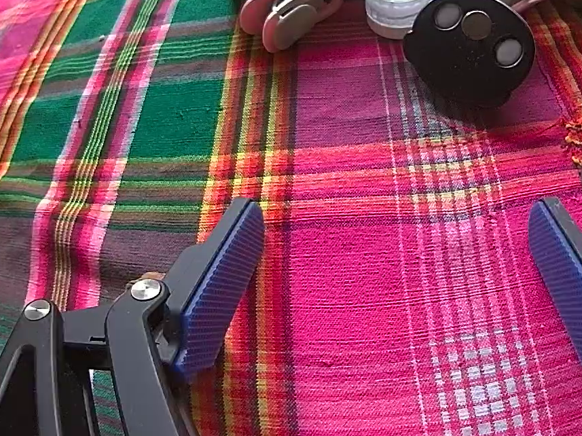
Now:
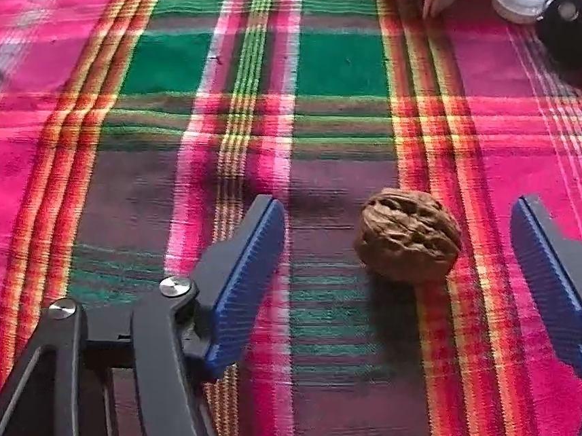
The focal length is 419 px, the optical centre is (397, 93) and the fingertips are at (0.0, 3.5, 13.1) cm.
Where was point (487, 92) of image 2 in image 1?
[323, 141]
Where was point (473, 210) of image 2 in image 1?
[265, 297]
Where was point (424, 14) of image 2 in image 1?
[268, 48]
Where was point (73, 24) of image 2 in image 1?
out of view
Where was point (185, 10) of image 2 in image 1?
[68, 72]
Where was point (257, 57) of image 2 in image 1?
[108, 118]
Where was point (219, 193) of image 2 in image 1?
[56, 259]
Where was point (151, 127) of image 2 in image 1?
[21, 195]
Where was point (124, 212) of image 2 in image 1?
[2, 271]
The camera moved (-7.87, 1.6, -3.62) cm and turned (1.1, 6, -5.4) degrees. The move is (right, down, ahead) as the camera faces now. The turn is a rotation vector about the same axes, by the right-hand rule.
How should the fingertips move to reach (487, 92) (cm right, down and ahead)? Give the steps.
In image 1: (323, 141)
Lens distortion: small
Without the rotation = (323, 141) rotated by (-1.1, -6, 5.4) degrees = (272, 141)
Disparity in x = 272 - 487 = -215 px
Pixels from centre = 272 - 397 = -125 px
Depth = (focal length · move right - pixels from centre · move ahead) / disparity = (419 · (-7.87) - (-125) · (-3.62)) / (-215) = (-3297.53 - 452.5) / (-215) = -3750.03 / (-215) = 17.4 cm
Right of the camera = (x - centre x) · depth / focal length = (487 - 397) · 17.4 / 419 = 3.7 cm
Down from the camera = (y - centre y) · depth / focal length = (92 - 93) · 17.4 / 419 = 0.0 cm
Offset = (right, down, depth) - fingertips = (3.7, 0.0, 17.4) - (0.0, 3.5, 13.1) = (3.7, -3.5, 4.3) cm
Would the fingertips close on that exact spot? no
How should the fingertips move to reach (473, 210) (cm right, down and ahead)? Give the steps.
In image 1: (265, 297)
Lens distortion: large, but it mostly cancels out here
Without the rotation = (265, 297) rotated by (-1.1, -6, 5.4) degrees = (193, 300)
Disparity in x = 193 - 473 = -280 px
Pixels from centre = 193 - 397 = -204 px
Depth = (focal length · move right - pixels from centre · move ahead) / disparity = (419 · (-7.87) - (-204) · (-3.62)) / (-280) = (-3297.53 - 738.48) / (-280) = -4036.01 / (-280) = 14.4 cm
Right of the camera ≈ 2.7 cm
Down from the camera ≈ 4.2 cm
Offset = (right, down, depth) - fingertips = (2.7, 4.2, 14.4) - (0.0, 3.5, 13.1) = (2.7, 0.7, 1.3) cm
Would the fingertips close on that exact spot? maybe
